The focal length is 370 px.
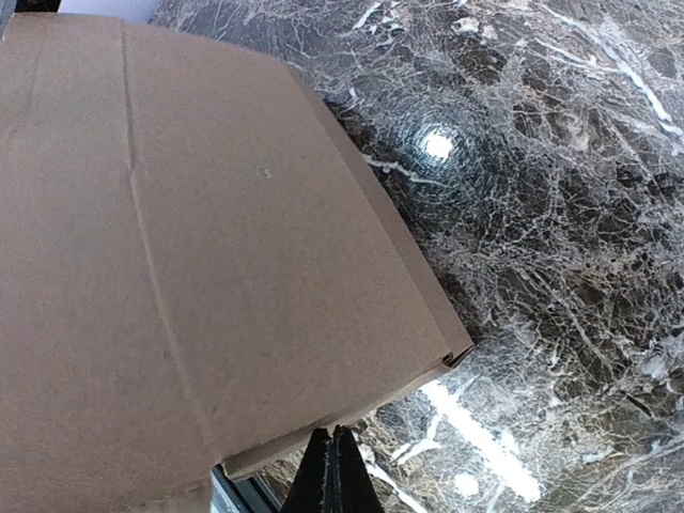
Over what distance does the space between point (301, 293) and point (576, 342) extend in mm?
125

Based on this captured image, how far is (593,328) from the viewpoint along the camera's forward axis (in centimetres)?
13.4

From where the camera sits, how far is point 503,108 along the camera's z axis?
0.529 feet

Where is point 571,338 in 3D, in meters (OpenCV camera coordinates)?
(0.109, 0.037, 0.140)

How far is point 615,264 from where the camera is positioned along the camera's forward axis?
13.0 cm

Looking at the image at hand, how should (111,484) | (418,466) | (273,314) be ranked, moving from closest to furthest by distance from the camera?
(111,484), (273,314), (418,466)

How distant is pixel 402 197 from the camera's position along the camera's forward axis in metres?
0.193

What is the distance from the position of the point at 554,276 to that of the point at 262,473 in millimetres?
242

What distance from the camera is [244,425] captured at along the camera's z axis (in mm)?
87

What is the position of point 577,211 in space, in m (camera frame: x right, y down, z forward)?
(0.112, -0.021, 0.141)

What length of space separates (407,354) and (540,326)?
70mm

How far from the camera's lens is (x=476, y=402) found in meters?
0.164

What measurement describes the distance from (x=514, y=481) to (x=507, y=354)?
69 mm

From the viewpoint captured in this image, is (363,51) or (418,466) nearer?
(418,466)

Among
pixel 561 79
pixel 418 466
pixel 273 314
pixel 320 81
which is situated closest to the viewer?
pixel 273 314

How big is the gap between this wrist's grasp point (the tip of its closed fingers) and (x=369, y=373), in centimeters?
3.0

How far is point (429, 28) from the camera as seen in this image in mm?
185

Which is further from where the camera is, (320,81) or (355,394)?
(320,81)

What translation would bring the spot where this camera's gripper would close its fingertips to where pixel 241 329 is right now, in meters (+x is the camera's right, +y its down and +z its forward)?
(-0.027, -0.031, 0.008)

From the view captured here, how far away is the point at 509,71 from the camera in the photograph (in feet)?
0.521

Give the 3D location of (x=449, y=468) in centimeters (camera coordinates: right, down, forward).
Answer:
(6.3, 11.3, 16.7)

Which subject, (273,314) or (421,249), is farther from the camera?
(421,249)

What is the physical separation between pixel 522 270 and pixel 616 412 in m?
0.084

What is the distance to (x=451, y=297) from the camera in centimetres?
17.5

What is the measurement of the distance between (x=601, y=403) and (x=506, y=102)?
0.154 meters

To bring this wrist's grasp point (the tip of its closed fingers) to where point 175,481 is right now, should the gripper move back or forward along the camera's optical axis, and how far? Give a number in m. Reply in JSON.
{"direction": "back", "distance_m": 0.024}

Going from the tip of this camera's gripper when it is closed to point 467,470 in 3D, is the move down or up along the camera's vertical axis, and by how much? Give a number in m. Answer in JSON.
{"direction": "down", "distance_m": 0.061}
